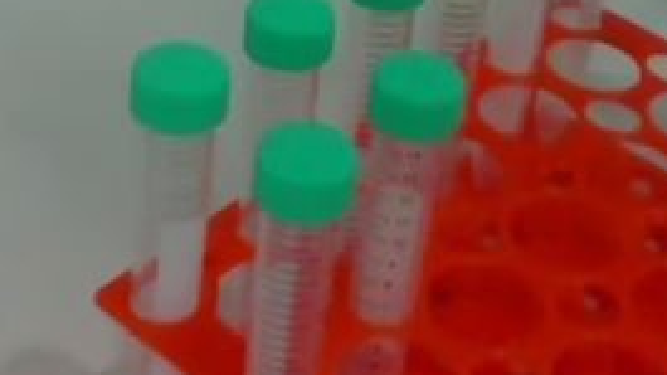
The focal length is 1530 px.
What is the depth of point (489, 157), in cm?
42.7
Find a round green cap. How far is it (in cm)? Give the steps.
Location: (308, 164)
Edges: (255, 174), (358, 174)
Size in the image = 358 - 255 = 103 px
Physical size ≈ 2.0 cm
Depth = focal length · physical size / size in the image = 1530 · 2.0 / 103 = 29.7 cm
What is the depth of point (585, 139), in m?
0.440
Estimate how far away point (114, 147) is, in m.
0.474
